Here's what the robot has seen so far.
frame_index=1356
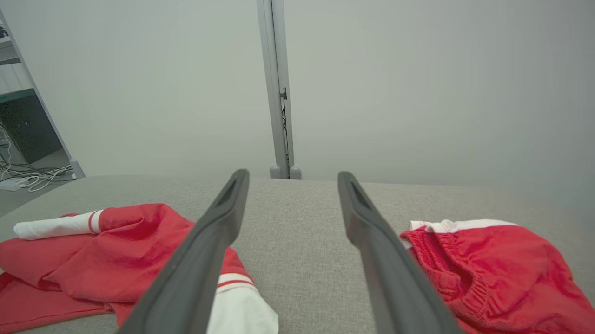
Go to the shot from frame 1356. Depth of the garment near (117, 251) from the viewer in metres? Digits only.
0.248

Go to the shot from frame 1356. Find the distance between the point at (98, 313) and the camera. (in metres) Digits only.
0.226

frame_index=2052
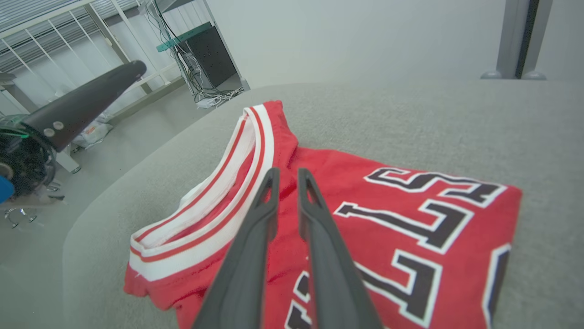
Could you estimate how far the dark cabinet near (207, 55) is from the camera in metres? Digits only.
1.928

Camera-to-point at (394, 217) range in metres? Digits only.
0.117

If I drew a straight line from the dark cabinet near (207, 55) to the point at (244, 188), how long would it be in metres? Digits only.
2.121

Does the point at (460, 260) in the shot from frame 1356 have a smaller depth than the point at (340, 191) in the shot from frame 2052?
no

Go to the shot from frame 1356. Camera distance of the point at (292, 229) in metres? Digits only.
0.322

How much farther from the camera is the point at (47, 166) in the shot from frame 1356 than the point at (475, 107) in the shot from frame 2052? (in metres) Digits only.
1.317

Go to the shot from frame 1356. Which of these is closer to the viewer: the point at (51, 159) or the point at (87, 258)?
point at (87, 258)

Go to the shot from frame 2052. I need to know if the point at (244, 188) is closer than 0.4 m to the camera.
yes

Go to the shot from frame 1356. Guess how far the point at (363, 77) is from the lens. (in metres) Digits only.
0.598

